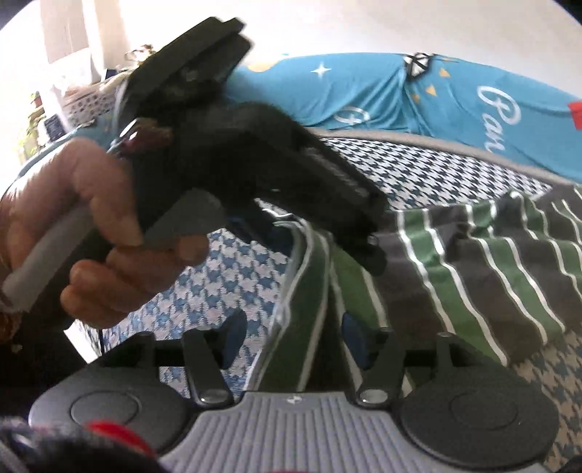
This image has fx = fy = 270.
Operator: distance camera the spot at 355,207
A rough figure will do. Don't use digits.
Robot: one hundred thirteen millimetres
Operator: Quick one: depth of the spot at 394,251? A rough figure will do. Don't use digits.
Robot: two hundred thirty-seven millimetres
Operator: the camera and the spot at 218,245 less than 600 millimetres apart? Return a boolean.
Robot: true
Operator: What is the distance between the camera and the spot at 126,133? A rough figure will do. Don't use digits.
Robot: ninety-four millimetres
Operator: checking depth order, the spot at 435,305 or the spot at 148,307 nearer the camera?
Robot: the spot at 435,305
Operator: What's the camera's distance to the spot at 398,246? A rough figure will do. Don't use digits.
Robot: two hundred forty-one millimetres
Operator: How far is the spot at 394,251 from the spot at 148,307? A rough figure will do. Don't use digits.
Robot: two hundred thirty-nine millimetres
